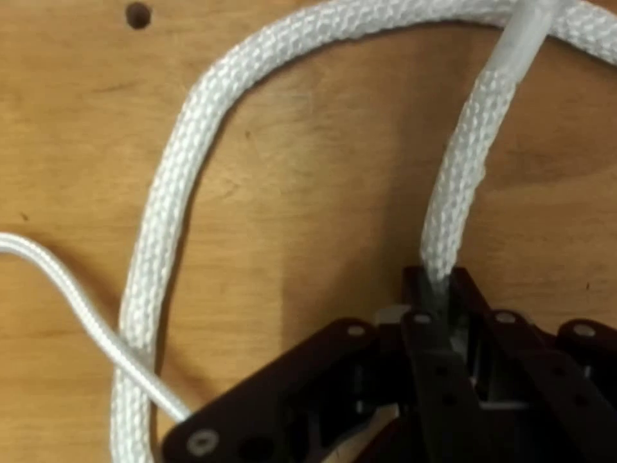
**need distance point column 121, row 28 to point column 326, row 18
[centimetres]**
7.5 centimetres

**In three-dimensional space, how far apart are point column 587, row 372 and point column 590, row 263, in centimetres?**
7.0 centimetres

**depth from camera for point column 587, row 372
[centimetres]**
10.9 centimetres

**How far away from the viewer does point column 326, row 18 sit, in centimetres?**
16.5 centimetres

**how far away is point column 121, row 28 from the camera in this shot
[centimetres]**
17.8 centimetres

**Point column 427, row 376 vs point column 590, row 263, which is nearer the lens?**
point column 427, row 376

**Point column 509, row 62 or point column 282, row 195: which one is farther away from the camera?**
point column 282, row 195

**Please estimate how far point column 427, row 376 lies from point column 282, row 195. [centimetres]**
9.9 centimetres

